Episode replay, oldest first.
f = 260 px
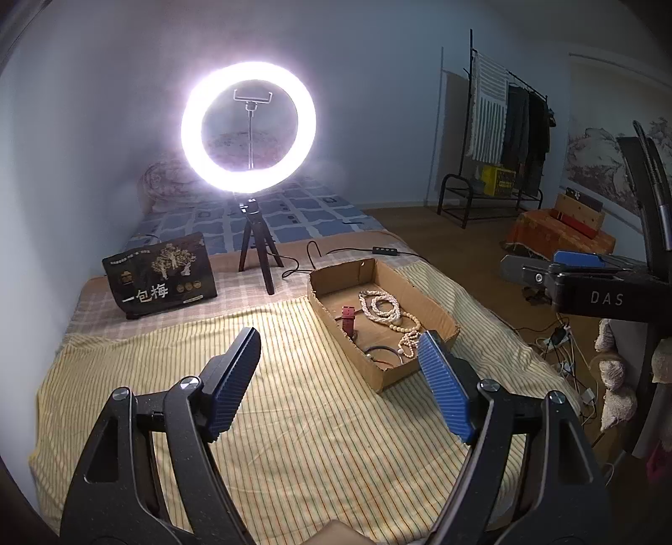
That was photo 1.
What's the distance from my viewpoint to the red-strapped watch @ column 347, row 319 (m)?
0.405 metres
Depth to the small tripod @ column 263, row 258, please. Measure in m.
0.543 metres
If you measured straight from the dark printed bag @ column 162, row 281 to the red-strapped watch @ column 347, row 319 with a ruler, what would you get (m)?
0.379 metres
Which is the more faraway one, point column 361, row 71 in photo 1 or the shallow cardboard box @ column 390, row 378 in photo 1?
Point column 361, row 71 in photo 1
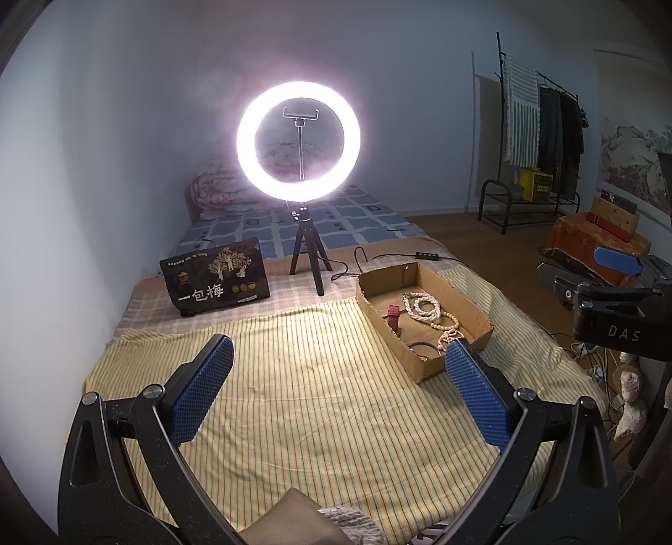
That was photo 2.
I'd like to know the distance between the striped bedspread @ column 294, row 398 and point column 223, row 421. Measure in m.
0.119 metres
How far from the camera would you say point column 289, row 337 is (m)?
0.476 metres
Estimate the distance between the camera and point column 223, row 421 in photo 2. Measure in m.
0.311 metres
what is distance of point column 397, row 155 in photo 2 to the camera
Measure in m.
1.827 metres
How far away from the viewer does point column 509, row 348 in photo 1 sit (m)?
0.409 metres
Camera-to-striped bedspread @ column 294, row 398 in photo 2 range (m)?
0.358 metres
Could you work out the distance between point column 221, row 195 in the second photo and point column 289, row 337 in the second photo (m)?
0.978 metres
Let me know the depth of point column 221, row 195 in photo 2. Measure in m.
1.172 metres
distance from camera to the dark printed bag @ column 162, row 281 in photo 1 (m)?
0.443 metres
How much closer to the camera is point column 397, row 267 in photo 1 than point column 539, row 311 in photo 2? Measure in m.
0.272 metres
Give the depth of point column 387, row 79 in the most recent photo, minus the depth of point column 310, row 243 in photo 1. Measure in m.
0.759 metres
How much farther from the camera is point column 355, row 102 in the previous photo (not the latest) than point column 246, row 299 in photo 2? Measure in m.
1.056 metres
